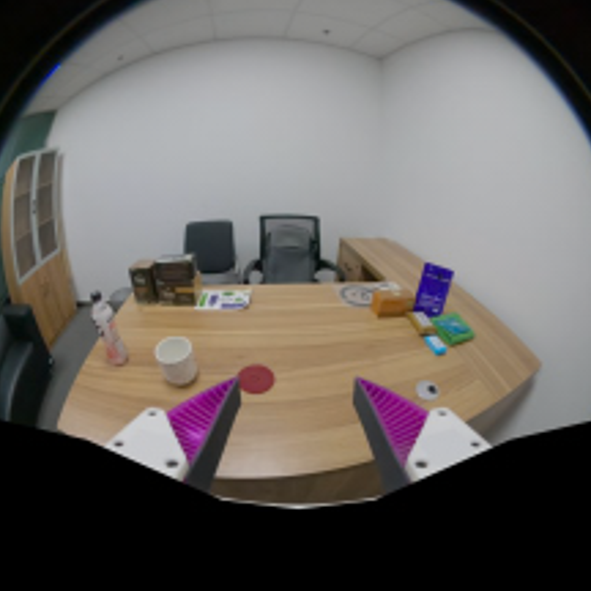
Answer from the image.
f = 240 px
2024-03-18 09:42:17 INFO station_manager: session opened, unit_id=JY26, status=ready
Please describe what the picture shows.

The picture shows a wide-angle view of an office in which a two-jawed gripper faces a wooden desk holding a cup, a bottle, boxes and other small items, with chairs behind it.

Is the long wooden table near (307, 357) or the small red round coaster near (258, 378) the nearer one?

The small red round coaster.

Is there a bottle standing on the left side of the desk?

Yes, a bottle is standing on the left side of the desk.

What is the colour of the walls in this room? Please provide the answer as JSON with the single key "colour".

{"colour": "white"}

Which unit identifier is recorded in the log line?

The identifier is JY26.

